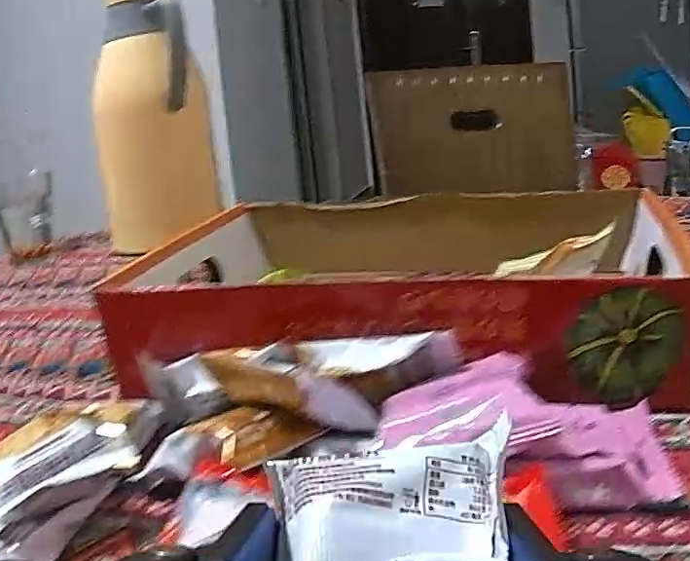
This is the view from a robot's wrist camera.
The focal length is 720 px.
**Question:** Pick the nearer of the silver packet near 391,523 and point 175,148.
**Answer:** The silver packet near 391,523

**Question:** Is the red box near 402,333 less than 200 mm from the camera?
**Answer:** No

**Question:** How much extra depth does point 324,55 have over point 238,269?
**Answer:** Around 3762 mm

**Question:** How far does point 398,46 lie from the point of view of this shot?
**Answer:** Around 4946 mm

